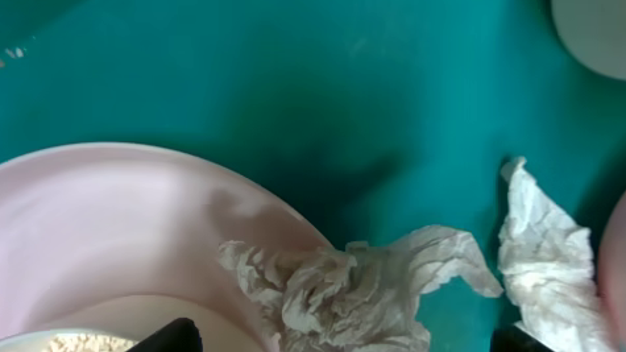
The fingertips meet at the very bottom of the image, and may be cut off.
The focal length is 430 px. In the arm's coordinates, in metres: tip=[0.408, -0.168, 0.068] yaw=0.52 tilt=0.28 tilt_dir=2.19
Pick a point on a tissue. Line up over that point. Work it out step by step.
Tissue: pixel (335, 295)
Spot straight below the gripper: (346, 285)
Error right in the image ≈ -0.003 m
Error up in the image ≈ -0.004 m
Image right, in the arm's axes = (cos(yaw), sin(yaw)) = (cos(0.52), sin(0.52)) = (0.868, 0.497)
Image up, in the arm's axes = (-sin(yaw), cos(yaw)) = (-0.497, 0.868)
Move = error right × image right + error up × image up = -0.003 × (0.868, 0.497) + (-0.004) × (-0.497, 0.868) = (-0.001, -0.005) m
New position = tip + move = (0.408, -0.168) + (-0.001, -0.005) = (0.407, -0.173) m
Distance to move = √((-0.001)² + (-0.005)²) = 0.005 m
Lined up before moving (within 0.02 m)? 0.005 < 0.02, so yes
